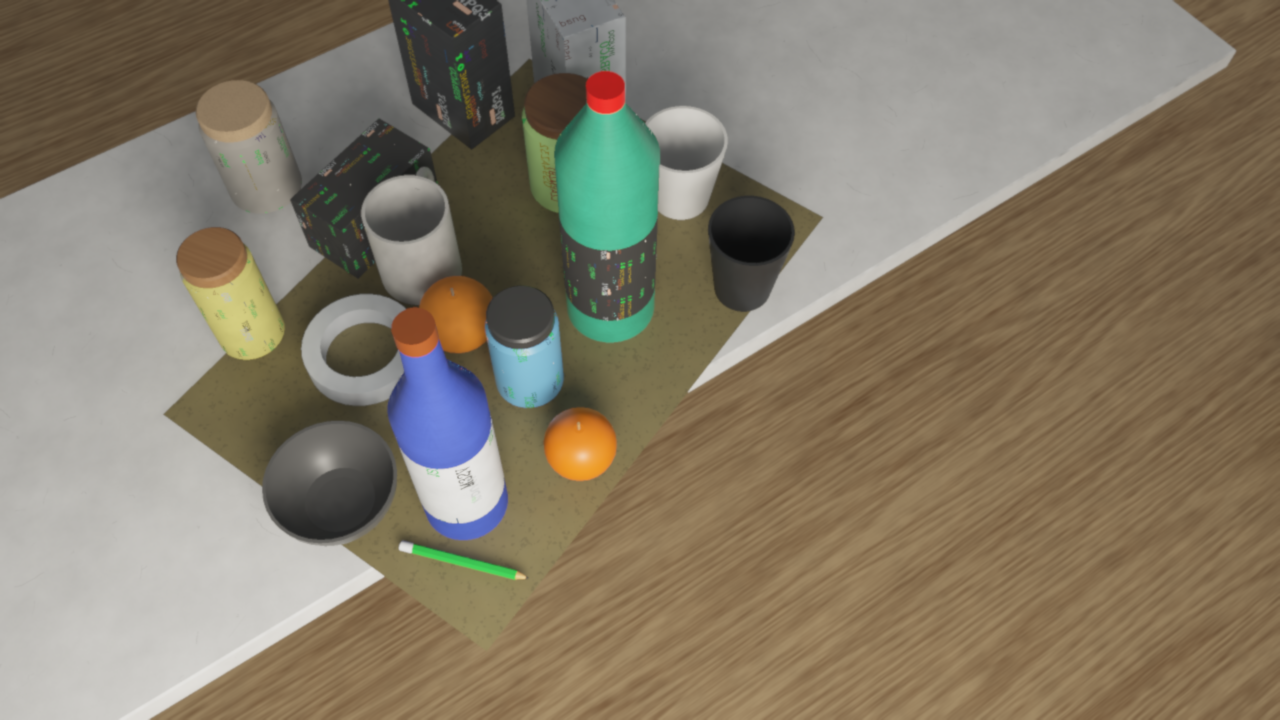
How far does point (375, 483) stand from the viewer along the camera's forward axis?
1050 mm

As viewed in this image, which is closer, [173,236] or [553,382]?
[553,382]

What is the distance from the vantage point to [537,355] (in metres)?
1.015

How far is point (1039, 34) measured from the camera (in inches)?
53.29

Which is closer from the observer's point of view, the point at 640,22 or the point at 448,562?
the point at 448,562

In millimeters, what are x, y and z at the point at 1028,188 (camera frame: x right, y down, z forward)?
(819, -362, 2436)

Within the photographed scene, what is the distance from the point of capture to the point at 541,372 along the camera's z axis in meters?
1.043

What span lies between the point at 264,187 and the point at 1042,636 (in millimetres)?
1466

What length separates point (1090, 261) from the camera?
7.688 ft

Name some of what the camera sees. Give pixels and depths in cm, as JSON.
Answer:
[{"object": "bottle", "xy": [608, 213], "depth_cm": 95.7}, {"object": "cup", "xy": [687, 151], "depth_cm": 121.2}]

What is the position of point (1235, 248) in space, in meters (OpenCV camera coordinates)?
(1.218, -0.228, 2.363)

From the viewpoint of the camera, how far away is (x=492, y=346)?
1017 millimetres

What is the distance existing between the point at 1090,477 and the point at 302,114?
1528 millimetres

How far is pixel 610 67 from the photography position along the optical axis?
1.178 m

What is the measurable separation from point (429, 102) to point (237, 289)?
338mm

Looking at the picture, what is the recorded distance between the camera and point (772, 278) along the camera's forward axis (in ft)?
3.626

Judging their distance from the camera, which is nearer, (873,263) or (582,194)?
(582,194)

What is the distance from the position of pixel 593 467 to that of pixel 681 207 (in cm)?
31.3
